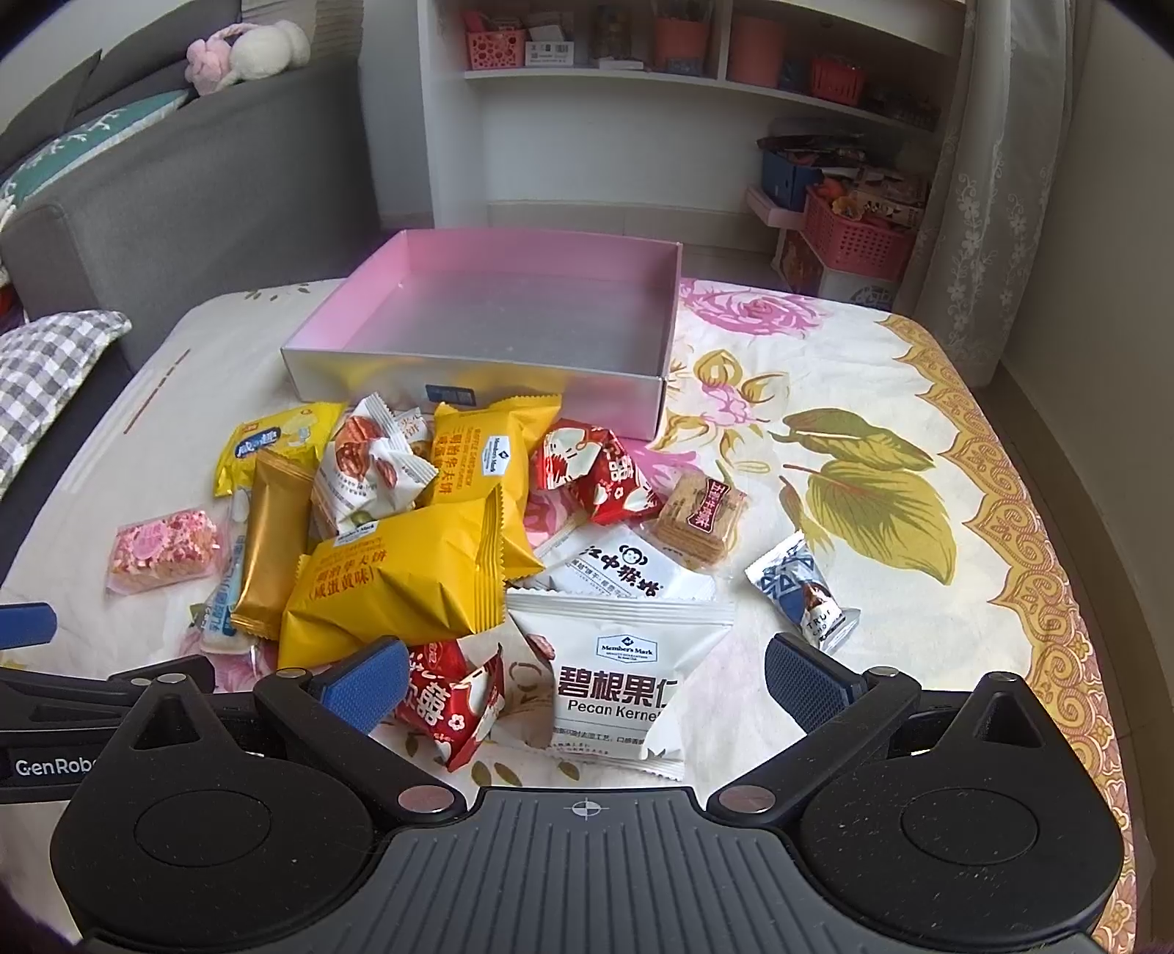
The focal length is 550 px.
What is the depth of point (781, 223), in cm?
98.3
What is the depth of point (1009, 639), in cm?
23.6
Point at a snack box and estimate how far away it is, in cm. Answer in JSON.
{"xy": [458, 316], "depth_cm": 40.6}
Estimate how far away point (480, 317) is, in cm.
40.5
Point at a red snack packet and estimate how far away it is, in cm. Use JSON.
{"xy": [613, 492], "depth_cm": 27.0}
